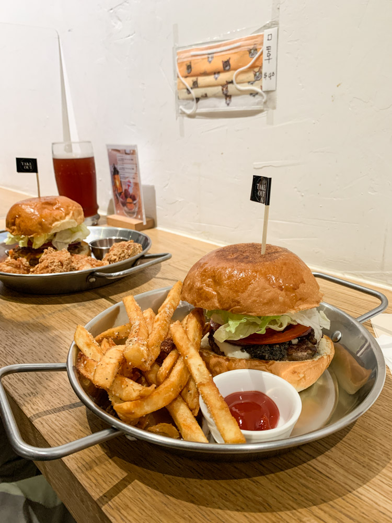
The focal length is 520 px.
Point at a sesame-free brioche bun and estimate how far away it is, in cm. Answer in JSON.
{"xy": [251, 282], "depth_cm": 41.1}
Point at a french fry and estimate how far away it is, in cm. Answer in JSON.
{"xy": [207, 386], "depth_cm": 34.3}
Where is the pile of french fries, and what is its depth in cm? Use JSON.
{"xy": [156, 371], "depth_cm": 37.4}
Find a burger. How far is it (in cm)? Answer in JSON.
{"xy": [261, 313], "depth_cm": 40.8}
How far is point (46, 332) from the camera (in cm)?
50.9
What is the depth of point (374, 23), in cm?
54.1
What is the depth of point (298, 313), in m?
0.430
